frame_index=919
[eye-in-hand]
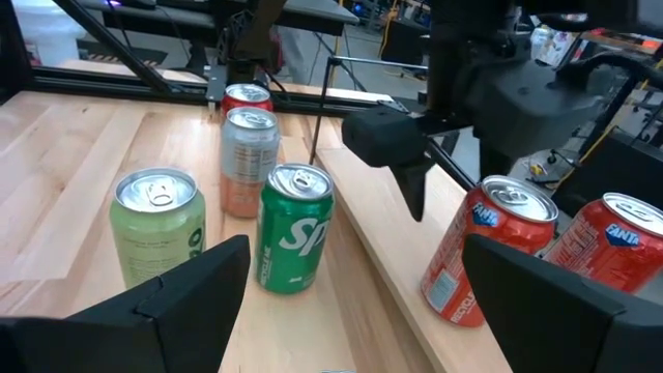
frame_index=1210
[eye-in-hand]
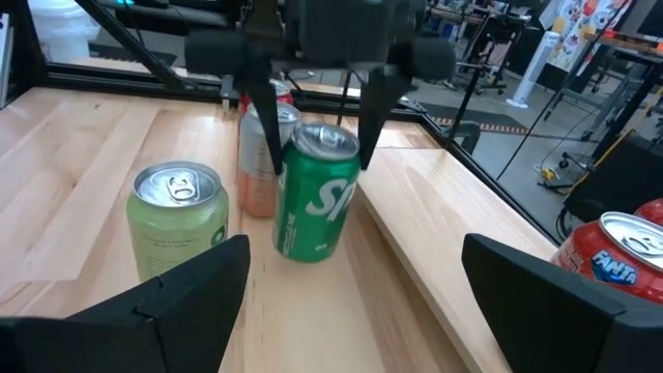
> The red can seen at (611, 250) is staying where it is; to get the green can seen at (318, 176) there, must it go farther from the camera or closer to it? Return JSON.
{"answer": "closer"}
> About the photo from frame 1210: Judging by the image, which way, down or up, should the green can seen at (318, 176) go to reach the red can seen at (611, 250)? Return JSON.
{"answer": "down"}
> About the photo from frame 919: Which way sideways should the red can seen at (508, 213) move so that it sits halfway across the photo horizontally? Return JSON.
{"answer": "left"}
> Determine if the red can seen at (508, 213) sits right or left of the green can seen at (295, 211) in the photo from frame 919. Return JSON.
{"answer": "right"}
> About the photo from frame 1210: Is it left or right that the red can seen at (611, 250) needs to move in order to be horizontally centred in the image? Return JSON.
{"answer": "left"}
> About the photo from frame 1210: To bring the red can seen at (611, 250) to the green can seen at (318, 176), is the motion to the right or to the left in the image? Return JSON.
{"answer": "left"}
